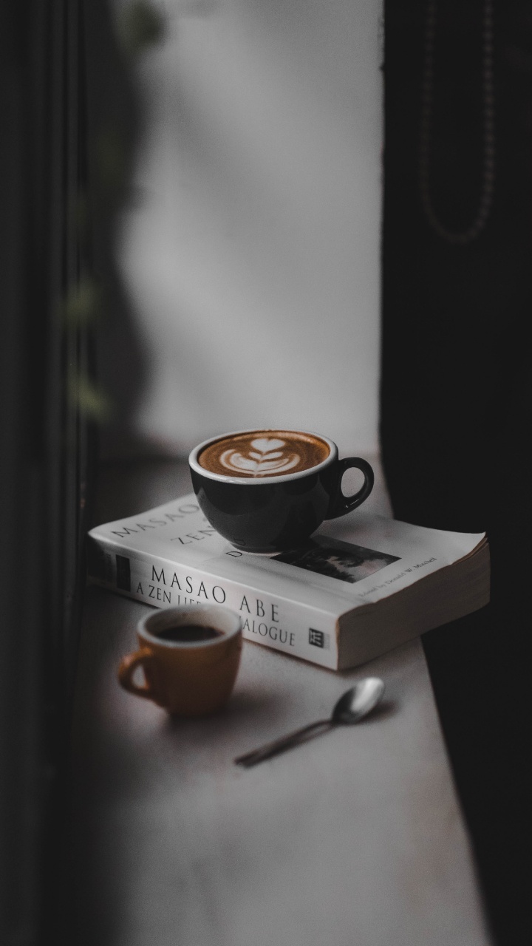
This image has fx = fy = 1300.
I'm about to grab the tan ceramic espresso cup located at (x=185, y=659). How wide is it? Give it in metres. Number only.
0.065
What is the longest measurement of the black ceramic cup located at (x=275, y=496)? Give it in metres. Number only.
0.114
Need the paperback book's length. Give it in metres. Number only.
0.259
length the coffee foam swirl please
Give it in metres. Number only.
0.090
is the black ceramic cup located at (x=275, y=496) thinner than 0.11 m across
(Y/N)
Y
